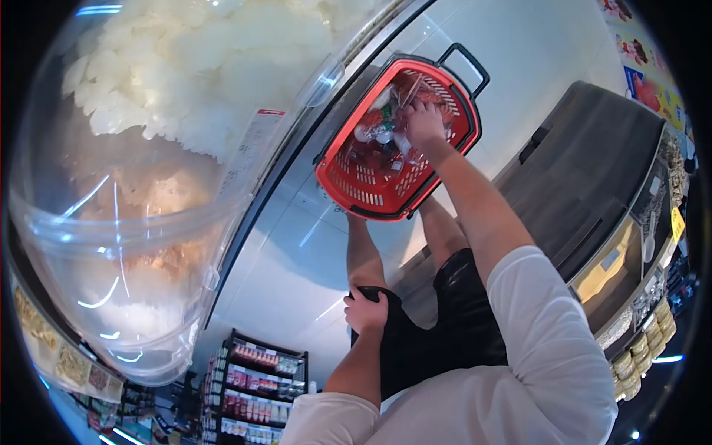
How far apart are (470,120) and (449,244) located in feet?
1.193

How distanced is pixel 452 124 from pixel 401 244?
77.1 cm

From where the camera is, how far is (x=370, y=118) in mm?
625

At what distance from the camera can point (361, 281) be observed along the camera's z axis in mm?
650

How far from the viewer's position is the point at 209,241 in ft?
1.110

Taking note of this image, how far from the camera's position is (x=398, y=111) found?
0.586 m

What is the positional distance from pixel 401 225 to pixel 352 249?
437mm

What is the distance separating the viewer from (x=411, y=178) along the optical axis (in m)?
0.718

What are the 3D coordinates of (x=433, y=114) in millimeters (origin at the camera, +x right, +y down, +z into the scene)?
(180, -259, 459)

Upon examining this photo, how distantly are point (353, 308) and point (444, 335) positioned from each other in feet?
0.819

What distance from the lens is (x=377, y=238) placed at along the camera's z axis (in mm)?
1186

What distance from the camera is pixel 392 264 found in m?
1.301

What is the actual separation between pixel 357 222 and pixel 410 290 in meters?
0.562

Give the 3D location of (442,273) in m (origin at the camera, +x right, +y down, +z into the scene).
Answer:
(0.235, 0.126, 0.571)

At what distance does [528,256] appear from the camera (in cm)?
20.0

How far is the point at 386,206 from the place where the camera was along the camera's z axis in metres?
0.729

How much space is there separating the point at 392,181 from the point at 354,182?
136 mm

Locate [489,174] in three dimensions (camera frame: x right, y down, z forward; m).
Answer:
(0.684, -0.267, 0.997)
